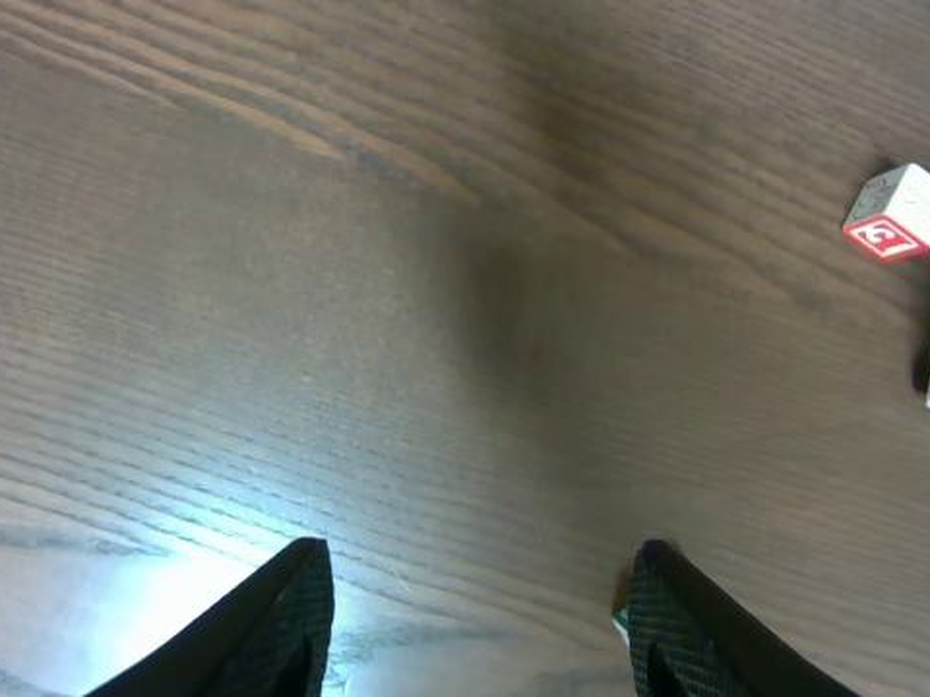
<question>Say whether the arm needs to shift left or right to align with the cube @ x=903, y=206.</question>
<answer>Right.</answer>
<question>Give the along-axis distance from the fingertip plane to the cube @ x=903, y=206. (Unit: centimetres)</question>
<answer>21 centimetres.</answer>
